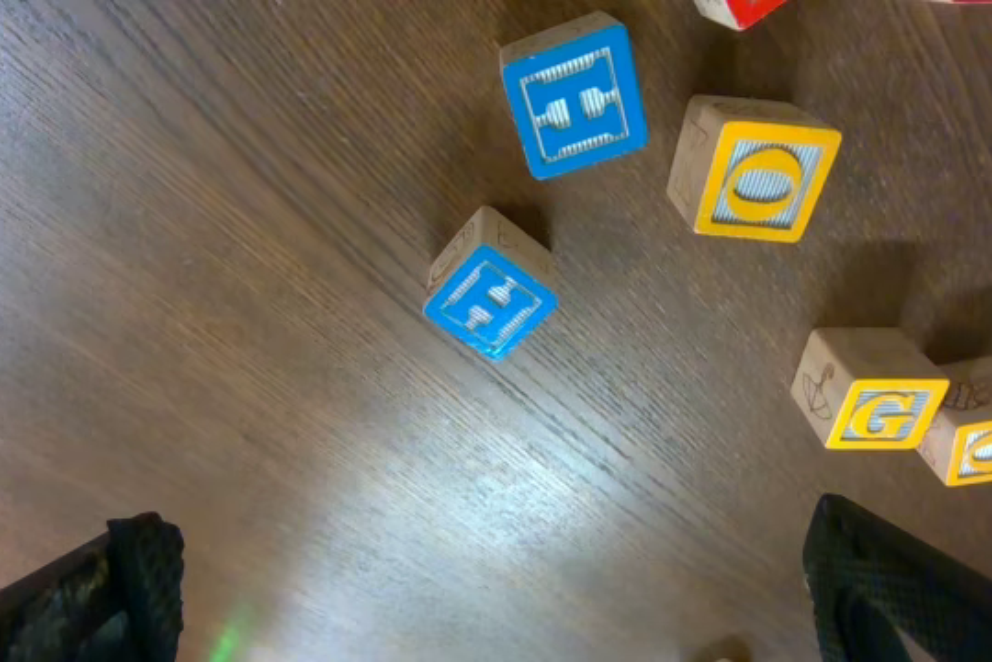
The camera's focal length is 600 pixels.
What's the distance from the claw tips to the blue block at (493,302)?
(A) 3.6 inches
(B) 2.1 inches
(A)
